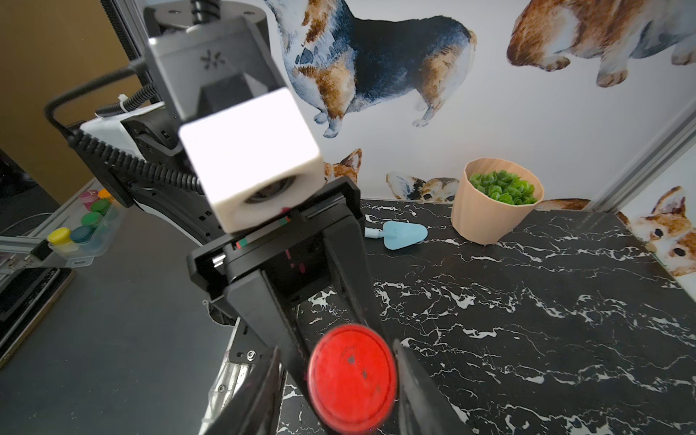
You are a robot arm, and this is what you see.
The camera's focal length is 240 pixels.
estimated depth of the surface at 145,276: 17.7 in.
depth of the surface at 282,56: 17.8 in.
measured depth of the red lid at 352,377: 3.4 in.
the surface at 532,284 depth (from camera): 17.4 in.
